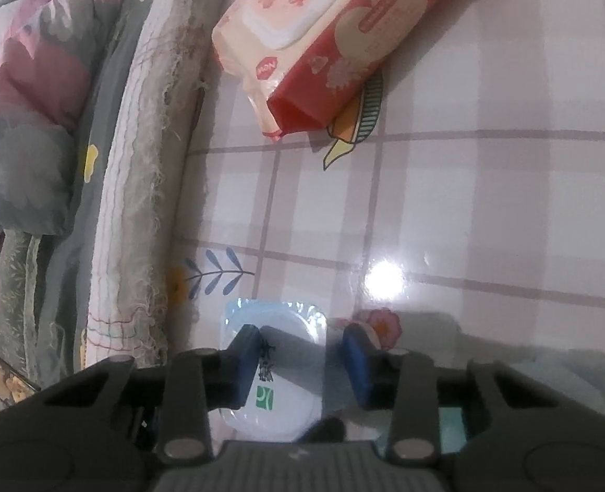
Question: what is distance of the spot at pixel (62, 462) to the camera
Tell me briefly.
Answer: That's 1.9 in.

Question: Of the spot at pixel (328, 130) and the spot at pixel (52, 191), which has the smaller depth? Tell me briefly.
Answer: The spot at pixel (328, 130).

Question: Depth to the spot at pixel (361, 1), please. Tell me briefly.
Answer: It's about 6.6 in away.

